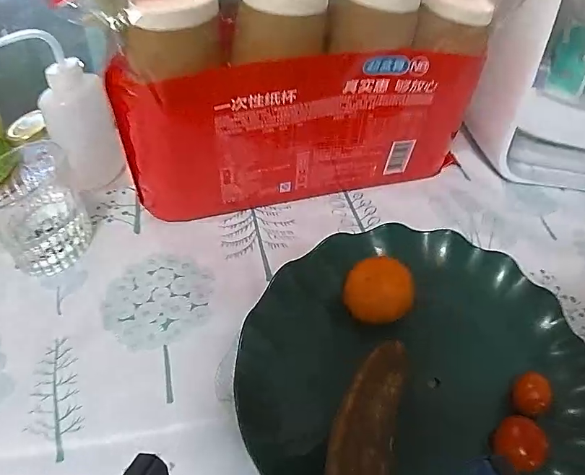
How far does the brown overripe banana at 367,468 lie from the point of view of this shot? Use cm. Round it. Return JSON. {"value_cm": 19}
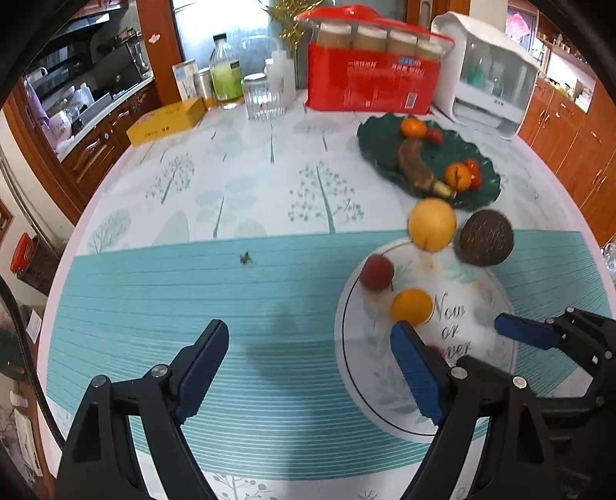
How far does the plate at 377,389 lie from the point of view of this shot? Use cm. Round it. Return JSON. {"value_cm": 16}
